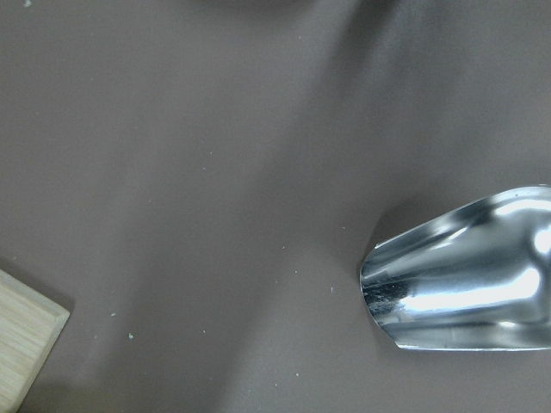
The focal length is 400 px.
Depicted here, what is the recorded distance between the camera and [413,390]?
26.5 centimetres

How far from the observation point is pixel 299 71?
275mm

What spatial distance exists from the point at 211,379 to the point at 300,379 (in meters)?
0.06

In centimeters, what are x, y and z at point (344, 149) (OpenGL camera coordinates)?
(4.7, 3.8, -27.3)

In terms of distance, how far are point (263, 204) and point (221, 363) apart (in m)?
0.11

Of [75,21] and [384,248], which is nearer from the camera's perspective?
[384,248]

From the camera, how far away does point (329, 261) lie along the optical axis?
0.888 feet

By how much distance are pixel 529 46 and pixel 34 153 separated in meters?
0.35

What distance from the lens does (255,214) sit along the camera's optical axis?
0.27 meters

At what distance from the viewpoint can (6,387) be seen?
26.2cm

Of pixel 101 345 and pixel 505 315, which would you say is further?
pixel 101 345

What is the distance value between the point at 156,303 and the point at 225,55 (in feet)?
0.58

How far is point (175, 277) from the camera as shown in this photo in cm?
27.4

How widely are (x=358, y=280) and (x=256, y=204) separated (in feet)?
0.28

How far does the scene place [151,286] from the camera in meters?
0.28

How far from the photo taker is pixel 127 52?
0.28 m

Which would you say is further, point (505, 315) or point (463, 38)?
point (463, 38)

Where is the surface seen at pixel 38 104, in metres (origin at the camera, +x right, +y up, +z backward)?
(-0.168, 0.071, -0.281)

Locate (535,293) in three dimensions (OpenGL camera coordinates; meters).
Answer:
(0.159, -0.055, -0.244)

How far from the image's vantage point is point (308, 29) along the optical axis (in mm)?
276

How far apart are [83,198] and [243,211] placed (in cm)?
11.3
